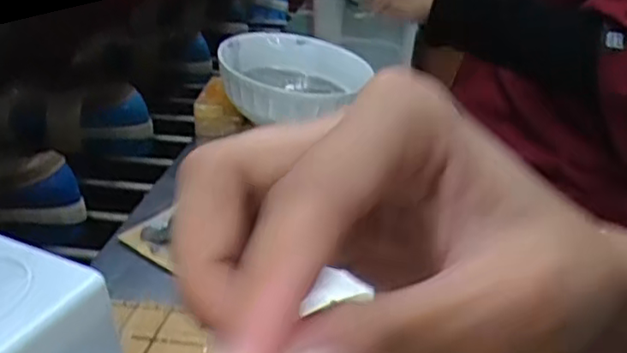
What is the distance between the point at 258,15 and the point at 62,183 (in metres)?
0.776

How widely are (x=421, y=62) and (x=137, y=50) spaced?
48.8 cm

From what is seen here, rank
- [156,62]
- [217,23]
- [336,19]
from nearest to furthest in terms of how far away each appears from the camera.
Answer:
1. [156,62]
2. [217,23]
3. [336,19]

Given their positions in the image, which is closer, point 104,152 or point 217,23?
point 104,152

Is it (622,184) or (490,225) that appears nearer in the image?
(490,225)

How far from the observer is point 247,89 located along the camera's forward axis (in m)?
0.669

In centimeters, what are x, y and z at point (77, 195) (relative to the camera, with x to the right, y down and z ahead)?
(-24.0, 2.0, 64.6)

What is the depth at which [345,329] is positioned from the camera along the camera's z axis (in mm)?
117

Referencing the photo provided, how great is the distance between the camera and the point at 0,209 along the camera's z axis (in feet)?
2.058

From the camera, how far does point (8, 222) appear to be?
63.5 cm

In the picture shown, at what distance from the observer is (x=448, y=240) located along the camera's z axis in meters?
0.150

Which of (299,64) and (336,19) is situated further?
(336,19)

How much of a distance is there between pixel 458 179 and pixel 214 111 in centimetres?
60.6

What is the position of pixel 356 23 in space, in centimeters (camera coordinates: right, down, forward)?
(8.2, -28.8, 119.9)

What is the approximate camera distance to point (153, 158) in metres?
0.780

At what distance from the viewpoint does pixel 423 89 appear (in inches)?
6.09

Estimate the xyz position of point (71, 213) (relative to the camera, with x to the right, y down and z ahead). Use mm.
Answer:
(-247, 38, 649)

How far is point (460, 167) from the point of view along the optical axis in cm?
15.2

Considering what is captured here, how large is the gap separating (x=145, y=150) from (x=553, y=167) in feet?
1.646

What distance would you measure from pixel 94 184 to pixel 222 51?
21.2 centimetres

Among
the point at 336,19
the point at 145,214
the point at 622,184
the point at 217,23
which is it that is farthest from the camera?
the point at 336,19

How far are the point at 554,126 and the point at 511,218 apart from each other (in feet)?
1.949

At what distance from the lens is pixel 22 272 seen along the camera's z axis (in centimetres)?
34.0
